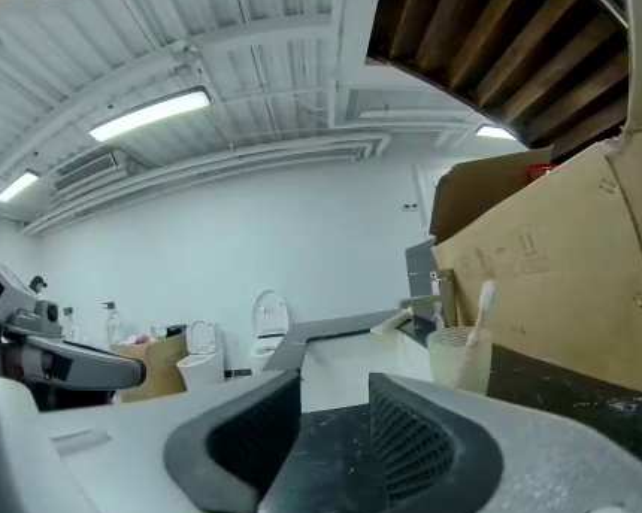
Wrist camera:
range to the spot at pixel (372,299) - 247 cm
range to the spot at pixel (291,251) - 254 cm
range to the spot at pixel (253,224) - 258 cm
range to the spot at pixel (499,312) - 34 cm
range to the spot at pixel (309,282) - 250 cm
